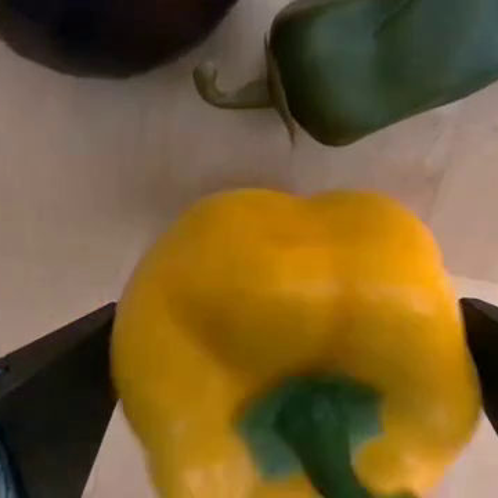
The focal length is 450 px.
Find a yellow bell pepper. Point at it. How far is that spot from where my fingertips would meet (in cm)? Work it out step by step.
Where the fingertips would meet: pixel (289, 326), depth ≈ 10.9 cm
Yellow bell pepper: pixel (295, 325), depth ≈ 7.6 cm
Ahead = object depth − fingertip depth = 7.6 − 10.9 = -3.3 cm
Right of the fingertips ≈ -0.2 cm
Down from the fingertips ≈ -0.6 cm
Straight-line distance = √(ahead² + right² + down²) = √((-3.3)² + (-0.2)² + (-0.6)²) = 3.4 cm
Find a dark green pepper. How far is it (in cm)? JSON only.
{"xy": [439, 56], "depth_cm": 9.7}
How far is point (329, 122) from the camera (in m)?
0.10
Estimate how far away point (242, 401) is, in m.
0.08
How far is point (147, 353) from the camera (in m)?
0.08
